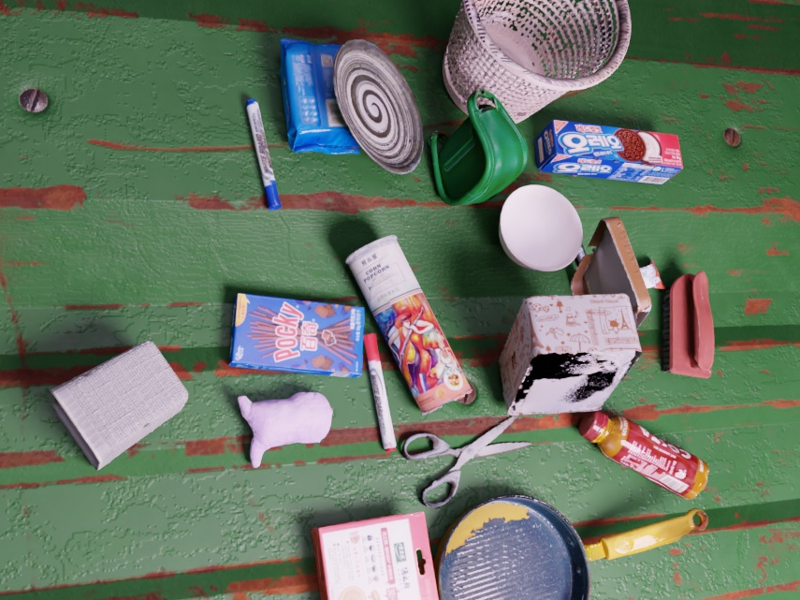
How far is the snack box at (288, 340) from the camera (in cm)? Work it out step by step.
Opposite edges: (233, 329), (362, 341)
Actual size across the view ≈ 15.5 cm
Size in the image = √((362 - 233)² + (341 - 329)²) = 130 px
Focal length ≈ 860 px
Depth = focal length · actual size / size in the image = 860 · 15.5 / 130 = 102.5 cm
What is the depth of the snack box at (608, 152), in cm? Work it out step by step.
Opposite edges: (535, 144), (682, 161)
Actual size across the view ≈ 21.1 cm
Size in the image = √((682 - 535)² + (161 - 144)²) = 148 px
Depth = focal length · actual size / size in the image = 860 · 21.1 / 148 = 122.6 cm
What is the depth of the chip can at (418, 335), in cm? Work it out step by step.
Opposite edges: (367, 244), (448, 402)
Actual size across the view ≈ 21.8 cm
Size in the image = √((448 - 367)² + (402 - 244)²) = 178 px
Depth = focal length · actual size / size in the image = 860 · 21.8 / 178 = 105.3 cm
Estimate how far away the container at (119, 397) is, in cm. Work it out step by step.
Opposite edges: (70, 433), (170, 365)
Actual size across the view ≈ 12.9 cm
Size in the image = √((170 - 70)² + (433 - 365)²) = 121 px
Depth = focal length · actual size / size in the image = 860 · 12.9 / 121 = 91.7 cm
